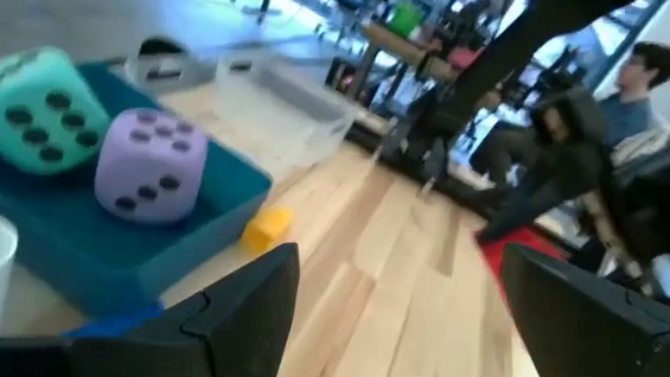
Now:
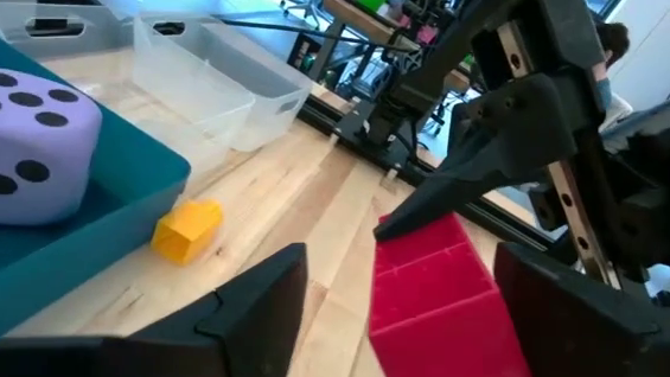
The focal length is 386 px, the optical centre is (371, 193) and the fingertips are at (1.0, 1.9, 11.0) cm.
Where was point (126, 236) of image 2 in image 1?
[227, 233]
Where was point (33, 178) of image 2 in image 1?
[169, 188]
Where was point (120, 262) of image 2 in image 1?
[222, 253]
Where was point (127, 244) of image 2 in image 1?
[226, 240]
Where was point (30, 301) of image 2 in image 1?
[171, 275]
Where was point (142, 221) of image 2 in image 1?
[238, 222]
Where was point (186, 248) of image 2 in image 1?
[267, 244]
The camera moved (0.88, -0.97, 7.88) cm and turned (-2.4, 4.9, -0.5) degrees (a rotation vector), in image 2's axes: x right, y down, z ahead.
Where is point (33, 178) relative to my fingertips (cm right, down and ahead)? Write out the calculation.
Same point in image 1: (169, 188)
Lens distortion: small
With the camera's turn undone = (169, 188) rotated by (2.4, -4.9, 0.5) degrees = (125, 169)
Disparity in x = 125 - 33 = 92 px
Pixels from centre = 125 - 371 = -246 px
Depth = (focal length * move right - pixels from centre * move ahead) / disparity = (386 * 0.88 - (-246) * 7.88) / 92 = (339.68 - (-1938.48)) / 92 = 2278.16 / 92 = 24.8 cm
Right of the camera ~ -22.0 cm
Down from the camera ~ -1.0 cm
Offset = (right, down, depth) - fingertips = (-22.0, -1.0, 24.8) - (1.0, 1.9, 11.0) = (-23.0, -2.9, 13.8) cm
Between the fingers? no
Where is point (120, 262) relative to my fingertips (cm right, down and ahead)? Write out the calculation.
Same point in image 1: (222, 253)
Lens distortion: small
With the camera's turn undone = (222, 253) rotated by (2.4, -4.9, 0.5) degrees = (183, 237)
Disparity in x = 183 - 120 = 63 px
Pixels from centre = 183 - 371 = -188 px
Depth = (focal length * move right - pixels from centre * move ahead) / disparity = (386 * 0.88 - (-188) * 7.88) / 63 = (339.68 - (-1481.44)) / 63 = 1821.12 / 63 = 28.9 cm
Right of the camera ~ -19.1 cm
Down from the camera ~ 5.3 cm
Offset = (right, down, depth) - fingertips = (-19.1, 5.3, 28.9) - (1.0, 1.9, 11.0) = (-20.1, 3.4, 17.9) cm
Between the fingers? no
